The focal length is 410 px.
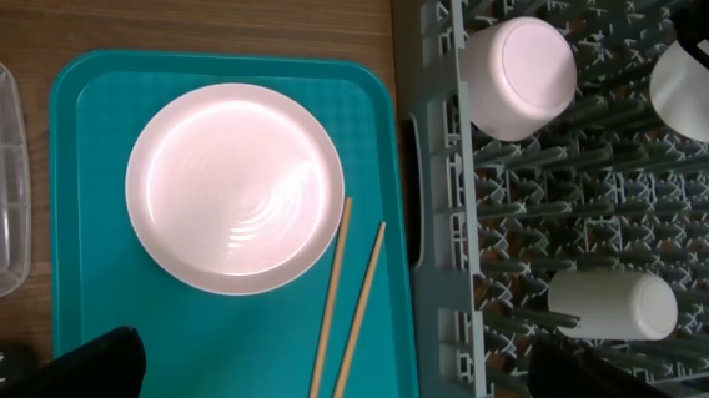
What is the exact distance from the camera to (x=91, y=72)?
0.33 m

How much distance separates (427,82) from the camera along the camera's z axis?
1.266 feet

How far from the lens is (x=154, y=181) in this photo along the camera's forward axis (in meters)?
0.34

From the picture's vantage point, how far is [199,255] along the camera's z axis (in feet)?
1.14

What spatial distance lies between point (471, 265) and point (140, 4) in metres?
0.37

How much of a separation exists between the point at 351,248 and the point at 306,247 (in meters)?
0.05

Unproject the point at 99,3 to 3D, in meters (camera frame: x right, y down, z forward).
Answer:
(-0.226, -0.174, 0.350)

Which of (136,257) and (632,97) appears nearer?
(136,257)

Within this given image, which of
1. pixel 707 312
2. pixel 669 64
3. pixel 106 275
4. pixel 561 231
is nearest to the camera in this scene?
pixel 106 275

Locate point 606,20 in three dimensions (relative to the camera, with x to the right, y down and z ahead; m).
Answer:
(0.306, -0.217, 0.506)

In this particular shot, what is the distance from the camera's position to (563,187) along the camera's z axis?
1.537 ft

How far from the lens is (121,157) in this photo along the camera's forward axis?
1.114 feet

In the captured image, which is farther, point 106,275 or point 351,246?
point 351,246

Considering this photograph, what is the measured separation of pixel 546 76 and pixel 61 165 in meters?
0.42

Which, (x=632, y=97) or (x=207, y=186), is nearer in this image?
(x=207, y=186)

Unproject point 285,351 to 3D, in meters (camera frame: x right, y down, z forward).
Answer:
(-0.064, 0.139, 0.366)

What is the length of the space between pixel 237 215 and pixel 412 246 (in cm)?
17.2

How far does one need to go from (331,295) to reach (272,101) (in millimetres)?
190

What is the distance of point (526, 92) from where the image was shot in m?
0.37

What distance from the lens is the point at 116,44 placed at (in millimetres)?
351

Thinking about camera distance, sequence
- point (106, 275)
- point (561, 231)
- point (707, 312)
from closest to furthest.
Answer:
point (106, 275) < point (561, 231) < point (707, 312)

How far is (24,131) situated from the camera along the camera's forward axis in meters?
0.32

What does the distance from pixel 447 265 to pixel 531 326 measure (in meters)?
0.13
